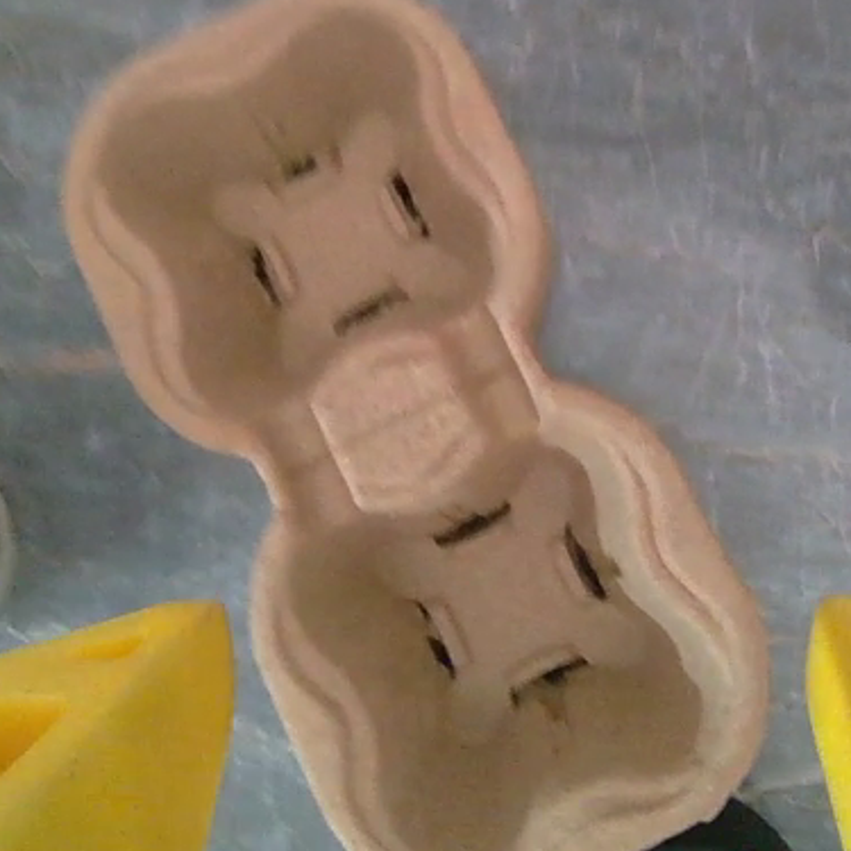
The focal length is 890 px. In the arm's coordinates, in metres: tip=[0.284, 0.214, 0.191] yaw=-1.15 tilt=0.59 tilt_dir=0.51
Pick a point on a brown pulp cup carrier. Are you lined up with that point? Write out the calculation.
Brown pulp cup carrier: at (514, 659)
Where the gripper would land: (551, 512)
Error right in the image ≈ -0.010 m
Error up in the image ≈ -0.038 m
Image right, in the arm's axes = (cos(yaw), sin(yaw)) = (cos(-1.15), sin(-1.15)) = (0.408, -0.913)
Image up, in the arm's axes = (-sin(yaw), cos(yaw)) = (0.913, 0.408)
Move = error right × image right + error up × image up = -0.010 × (0.408, -0.913) + (-0.038) × (0.913, 0.408) = (-0.039, -0.006) m
Goal = tip + move = (0.284, 0.214) + (-0.039, -0.006) = (0.245, 0.208) m
Length of the move = √((-0.039)² + (-0.006)²) = 0.039 m
Lined up (within 0.02 m)? 0.039 ≥ 0.02, so no
